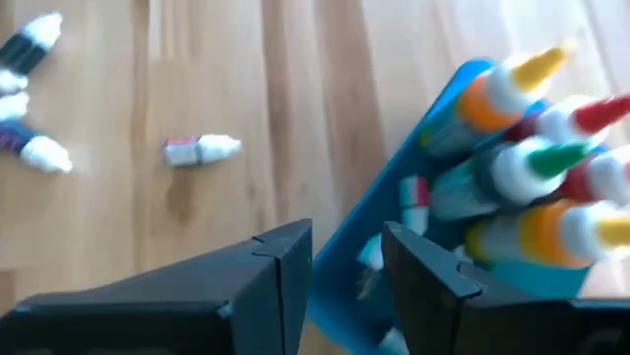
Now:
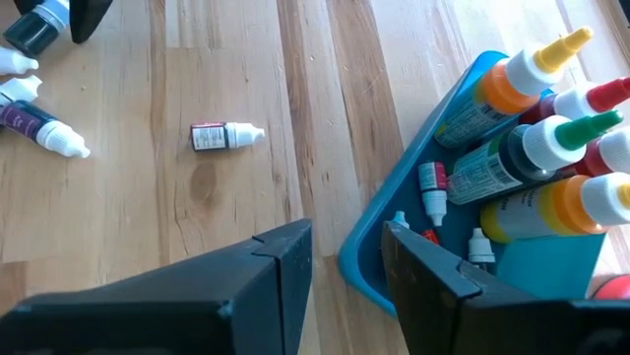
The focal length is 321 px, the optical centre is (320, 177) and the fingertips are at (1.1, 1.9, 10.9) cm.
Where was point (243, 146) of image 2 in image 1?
[218, 160]
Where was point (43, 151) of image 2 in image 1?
[27, 167]
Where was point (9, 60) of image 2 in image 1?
[0, 80]
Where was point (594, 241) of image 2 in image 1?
[574, 274]
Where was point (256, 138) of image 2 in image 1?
[231, 151]
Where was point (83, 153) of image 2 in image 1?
[64, 168]
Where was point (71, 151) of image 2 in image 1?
[52, 167]
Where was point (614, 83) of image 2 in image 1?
[600, 104]
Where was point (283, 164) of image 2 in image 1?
[259, 176]
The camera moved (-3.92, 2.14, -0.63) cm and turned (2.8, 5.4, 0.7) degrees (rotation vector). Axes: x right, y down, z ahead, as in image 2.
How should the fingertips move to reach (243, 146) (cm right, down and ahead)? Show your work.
In image 1: (218, 160)
Lens distortion: small
With the camera's turn undone = (218, 160) rotated by (-2.8, -5.4, -0.7) degrees = (184, 177)
Shift in x = 184 - 243 = -59 px
Pixels from centre = 184 - 320 = -136 px
Depth = (focal length * move right - pixels from centre * move ahead) / shift = (321 * (-3.92) - (-136) * (-0.63)) / (-59) = (-1258.32 - 85.68) / (-59) = -1344 / (-59) = 22.8 cm
Right of the camera = (x - centre x) * depth / focal length = (243 - 320) * 22.8 / 321 = -5.5 cm
Down from the camera = (y - centre y) * depth / focal length = (146 - 177) * 22.8 / 321 = -2.2 cm
Offset = (right, down, depth) - fingertips = (-5.5, -2.2, 22.8) - (1.1, 1.9, 10.9) = (-6.6, -4.1, 11.9) cm
If I closed now, would that point be between the fingertips? no
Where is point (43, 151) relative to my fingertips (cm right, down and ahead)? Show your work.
In image 1: (27, 167)
Lens distortion: small
With the camera's turn undone = (27, 167) rotated by (-2.8, -5.4, -0.7) degrees = (-34, 187)
Shift in x = -34 - 43 = -77 px
Pixels from centre = -34 - 320 = -354 px
Depth = (focal length * move right - pixels from centre * move ahead) / shift = (321 * (-3.92) - (-354) * (-0.63)) / (-77) = (-1258.32 - 223.02) / (-77) = -1481.34 / (-77) = 19.2 cm
Right of the camera ≈ -16.9 cm
Down from the camera ≈ -1.6 cm
Offset = (right, down, depth) - fingertips = (-16.9, -1.6, 19.2) - (1.1, 1.9, 10.9) = (-18.0, -3.5, 8.3) cm
If I closed now, would that point be between the fingertips? no
